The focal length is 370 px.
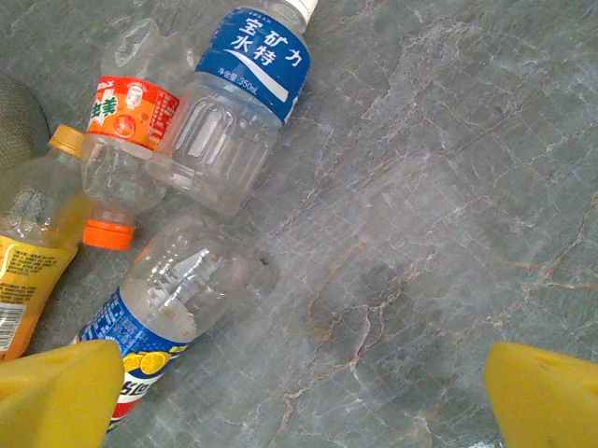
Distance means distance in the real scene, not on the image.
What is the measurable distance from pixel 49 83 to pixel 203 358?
279 mm

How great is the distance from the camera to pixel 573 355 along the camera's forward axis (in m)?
0.21

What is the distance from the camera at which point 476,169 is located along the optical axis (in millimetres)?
235

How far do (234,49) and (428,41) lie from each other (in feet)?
0.45

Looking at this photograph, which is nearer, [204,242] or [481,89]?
[204,242]

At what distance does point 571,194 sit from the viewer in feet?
0.72

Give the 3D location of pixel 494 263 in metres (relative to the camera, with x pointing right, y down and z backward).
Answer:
(0.118, 0.026, -0.223)

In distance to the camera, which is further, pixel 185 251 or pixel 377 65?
pixel 377 65

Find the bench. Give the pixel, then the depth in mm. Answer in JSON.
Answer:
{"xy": [448, 187], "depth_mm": 236}

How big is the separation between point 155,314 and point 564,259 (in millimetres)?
240

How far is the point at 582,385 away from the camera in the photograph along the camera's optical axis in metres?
0.07

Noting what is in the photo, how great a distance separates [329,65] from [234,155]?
0.11m

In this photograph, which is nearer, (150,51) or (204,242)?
(204,242)

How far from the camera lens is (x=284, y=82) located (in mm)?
226

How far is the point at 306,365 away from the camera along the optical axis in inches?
9.33

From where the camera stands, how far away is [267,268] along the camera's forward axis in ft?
0.83

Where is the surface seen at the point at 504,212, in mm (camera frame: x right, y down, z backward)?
(126, -5, -227)

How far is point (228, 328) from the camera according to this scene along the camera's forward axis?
25.2cm
